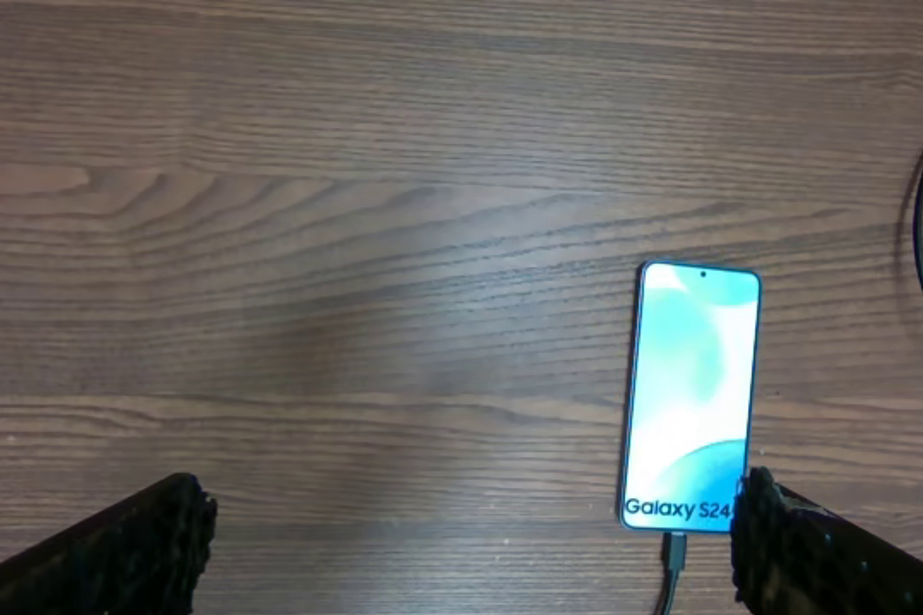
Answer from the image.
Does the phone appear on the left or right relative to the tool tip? right
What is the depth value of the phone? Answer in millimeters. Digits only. 330
